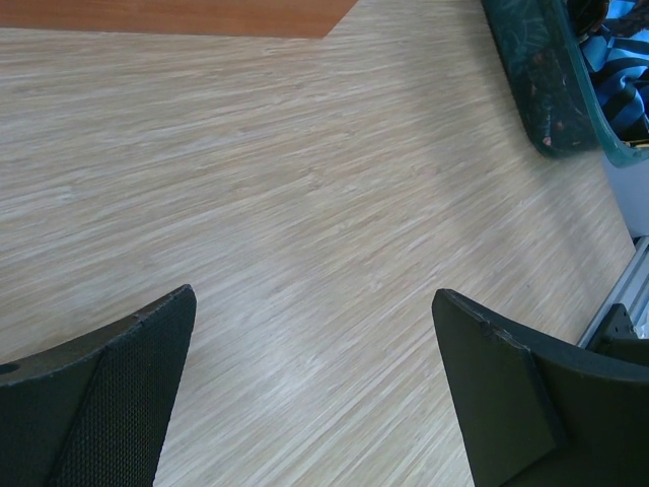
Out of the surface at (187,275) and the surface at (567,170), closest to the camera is the surface at (187,275).
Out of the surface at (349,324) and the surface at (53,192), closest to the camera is the surface at (53,192).
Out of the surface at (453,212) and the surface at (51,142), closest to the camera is the surface at (51,142).
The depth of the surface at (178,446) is 7.8 inches.
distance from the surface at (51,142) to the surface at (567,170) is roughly 22.4 inches
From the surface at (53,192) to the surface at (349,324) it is 7.4 inches.
